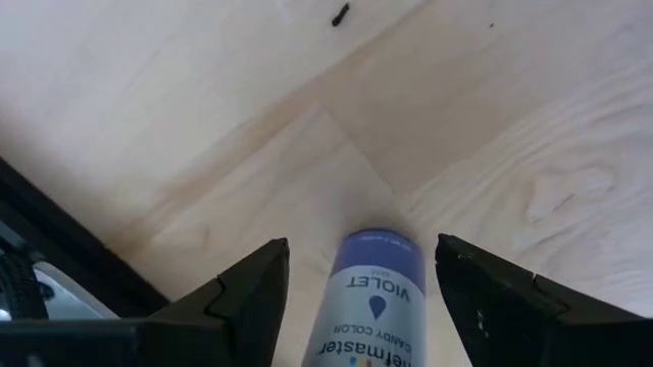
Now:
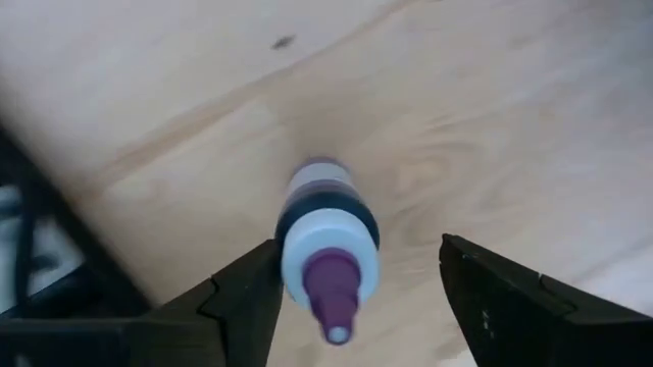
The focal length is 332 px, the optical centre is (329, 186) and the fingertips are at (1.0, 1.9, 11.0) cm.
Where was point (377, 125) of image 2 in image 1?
[501, 125]
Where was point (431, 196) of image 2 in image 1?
[590, 216]
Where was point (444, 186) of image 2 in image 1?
[613, 200]
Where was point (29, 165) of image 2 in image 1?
[63, 218]
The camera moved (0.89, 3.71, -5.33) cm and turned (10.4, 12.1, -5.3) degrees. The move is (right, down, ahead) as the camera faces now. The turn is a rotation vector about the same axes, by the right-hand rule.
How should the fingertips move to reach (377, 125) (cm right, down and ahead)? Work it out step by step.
In image 1: (501, 125)
Lens distortion: small
Corrected for the turn = (501, 125) rotated by (-10.4, -12.1, 5.3) degrees = (420, 200)
Parallax in y = 200 - 125 = 75 px
Pixels from centre = 200 - 186 = 14 px
Depth = (focal length * move down - pixels from centre * move ahead) / parallax = (332 * 3.71 - 14 * (-5.33)) / 75 = (1231.72 - (-74.62)) / 75 = 1306.34 / 75 = 17.4 cm
Right of the camera = (x - centre x) * depth / focal length = (377 - 329) * 17.4 / 332 = 2.5 cm
Down from the camera = (y - centre y) * depth / focal length = (125 - 186) * 17.4 / 332 = -3.2 cm
From the fingertips = (right, down, depth) - fingertips = (2.5, -3.2, 17.4) - (1.0, 1.9, 11.0) = (1.5, -5.1, 6.4) cm
If I closed now, would that point be between the fingertips? no
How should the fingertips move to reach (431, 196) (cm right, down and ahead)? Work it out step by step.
In image 1: (590, 216)
Lens distortion: small
Corrected for the turn = (590, 216) rotated by (-10.4, -12.1, 5.3) degrees = (492, 290)
Parallax in y = 290 - 196 = 94 px
Pixels from centre = 290 - 186 = 104 px
Depth = (focal length * move down - pixels from centre * move ahead) / parallax = (332 * 3.71 - 104 * (-5.33)) / 94 = (1231.72 - (-554.32)) / 94 = 1786.04 / 94 = 19.0 cm
Right of the camera = (x - centre x) * depth / focal length = (431 - 329) * 19.0 / 332 = 5.8 cm
Down from the camera = (y - centre y) * depth / focal length = (196 - 186) * 19.0 / 332 = 0.6 cm
From the fingertips = (right, down, depth) - fingertips = (5.8, 0.6, 19.0) - (1.0, 1.9, 11.0) = (4.8, -1.3, 8.0) cm
If I closed now, would that point be between the fingertips? no
